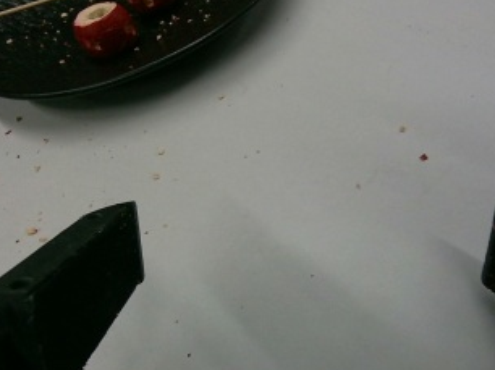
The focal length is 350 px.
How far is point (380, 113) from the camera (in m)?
0.144
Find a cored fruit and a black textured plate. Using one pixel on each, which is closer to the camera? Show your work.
Cored fruit: at (104, 29), depth: about 17.7 cm
Black textured plate: at (23, 62), depth: about 19.8 cm
Depths: 17.7 < 19.8
Answer: cored fruit
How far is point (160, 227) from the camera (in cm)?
13.5
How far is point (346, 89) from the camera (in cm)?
15.6
